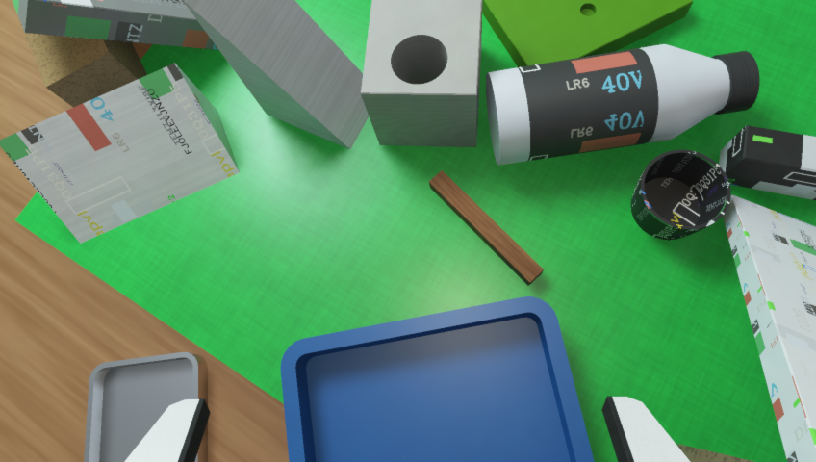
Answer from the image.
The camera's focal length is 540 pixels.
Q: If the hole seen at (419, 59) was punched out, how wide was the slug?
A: about 2.8 cm
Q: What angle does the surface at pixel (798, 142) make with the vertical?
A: about 90 deg
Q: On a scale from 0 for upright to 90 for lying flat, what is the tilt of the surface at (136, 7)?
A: about 46 deg
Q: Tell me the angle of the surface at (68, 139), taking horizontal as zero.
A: about 48 deg
